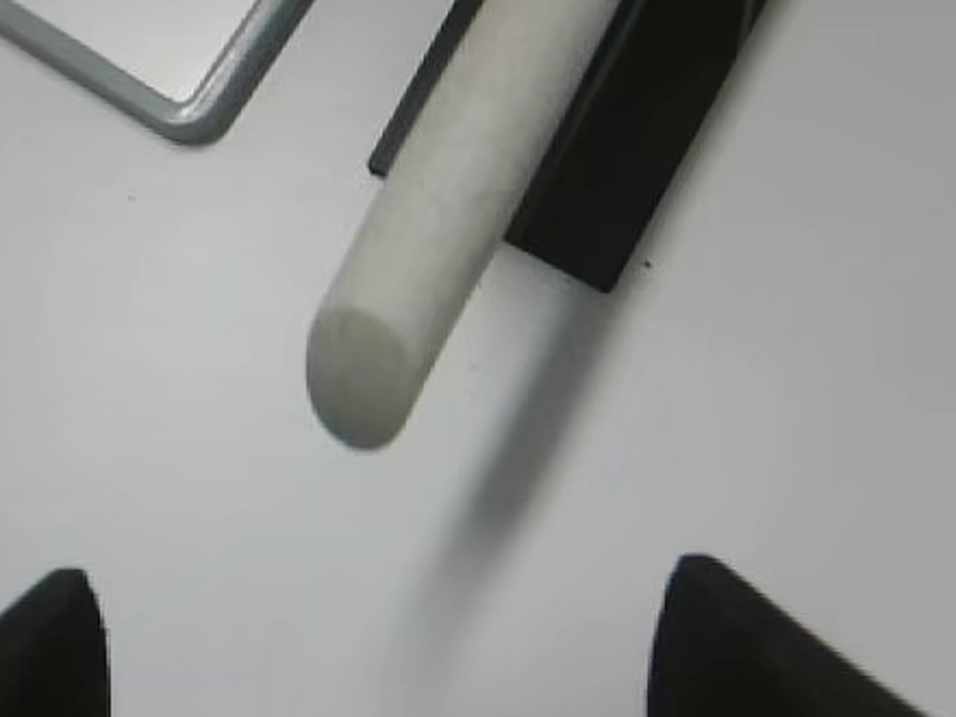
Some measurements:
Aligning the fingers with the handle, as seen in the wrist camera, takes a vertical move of 4 cm up.
